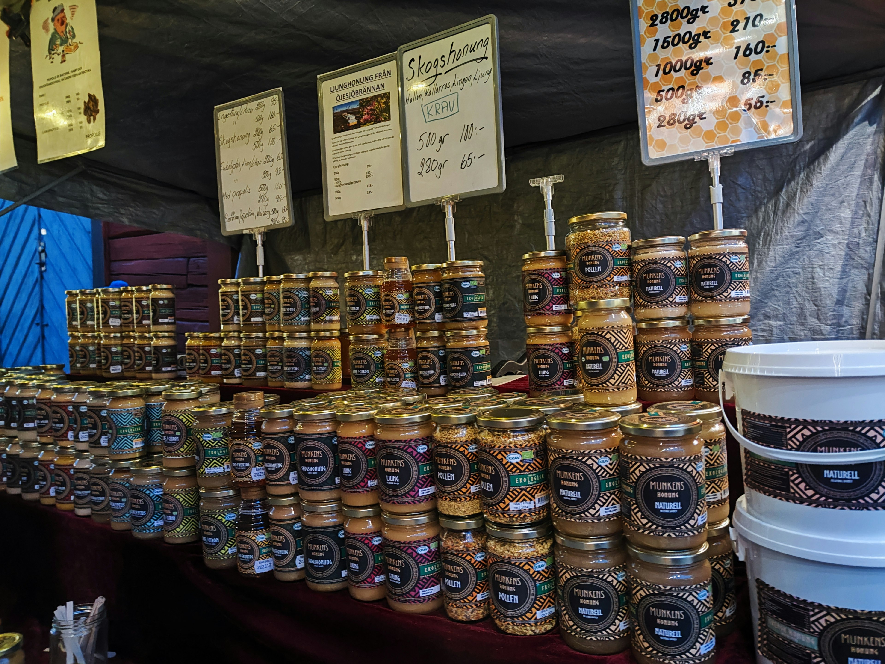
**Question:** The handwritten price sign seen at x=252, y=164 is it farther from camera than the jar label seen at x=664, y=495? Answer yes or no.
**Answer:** Yes.

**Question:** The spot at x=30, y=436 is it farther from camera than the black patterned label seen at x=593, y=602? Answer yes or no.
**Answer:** Yes.

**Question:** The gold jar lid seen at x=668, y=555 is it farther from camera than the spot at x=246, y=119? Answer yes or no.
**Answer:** No.

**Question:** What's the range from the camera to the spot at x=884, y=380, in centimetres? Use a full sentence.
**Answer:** The range from the camera to the spot at x=884, y=380 is 64.0 centimetres.

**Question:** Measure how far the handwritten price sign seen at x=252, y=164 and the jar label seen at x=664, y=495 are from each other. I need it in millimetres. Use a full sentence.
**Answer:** The 3D distance between the handwritten price sign seen at x=252, y=164 and the jar label seen at x=664, y=495 comes to 1116 millimetres.

